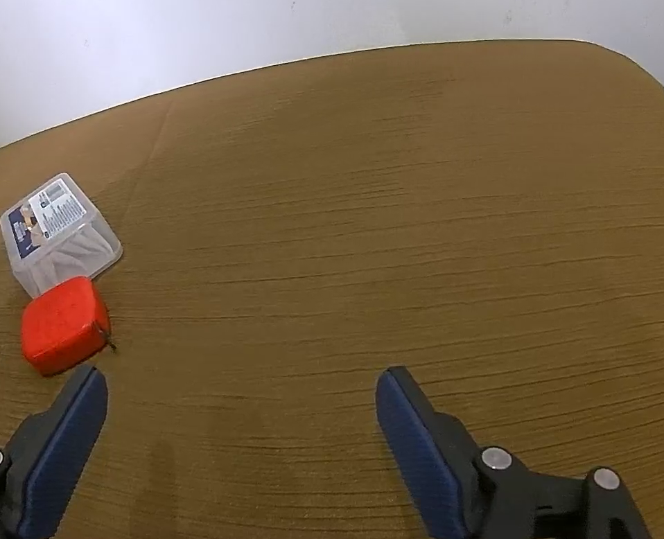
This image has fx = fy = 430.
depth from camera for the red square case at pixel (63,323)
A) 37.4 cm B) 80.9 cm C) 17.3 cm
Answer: C)
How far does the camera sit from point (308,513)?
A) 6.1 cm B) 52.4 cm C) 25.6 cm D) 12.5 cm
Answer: D)
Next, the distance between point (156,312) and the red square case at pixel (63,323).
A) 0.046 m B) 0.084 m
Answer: A)
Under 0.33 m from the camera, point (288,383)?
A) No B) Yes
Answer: B)
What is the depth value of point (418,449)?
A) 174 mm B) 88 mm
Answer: B)
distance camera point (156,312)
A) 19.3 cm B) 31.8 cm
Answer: A)
